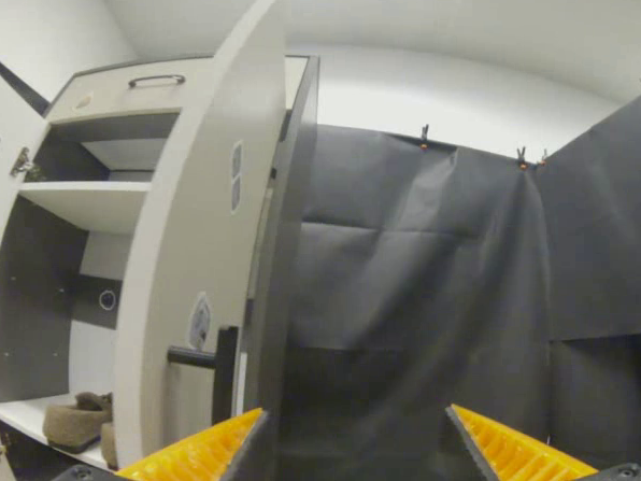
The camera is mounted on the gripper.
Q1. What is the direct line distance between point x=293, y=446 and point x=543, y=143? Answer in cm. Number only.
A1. 143.3

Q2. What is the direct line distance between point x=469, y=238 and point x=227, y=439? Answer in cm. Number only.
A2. 94.9

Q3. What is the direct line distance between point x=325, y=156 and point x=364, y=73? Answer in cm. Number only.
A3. 68.1

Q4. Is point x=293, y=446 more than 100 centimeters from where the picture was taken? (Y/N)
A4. N

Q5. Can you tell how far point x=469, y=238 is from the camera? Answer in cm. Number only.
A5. 93.0

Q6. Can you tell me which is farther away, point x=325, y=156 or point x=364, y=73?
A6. point x=364, y=73

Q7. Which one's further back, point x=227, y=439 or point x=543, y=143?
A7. point x=543, y=143

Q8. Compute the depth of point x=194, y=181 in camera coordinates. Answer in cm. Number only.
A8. 18.8

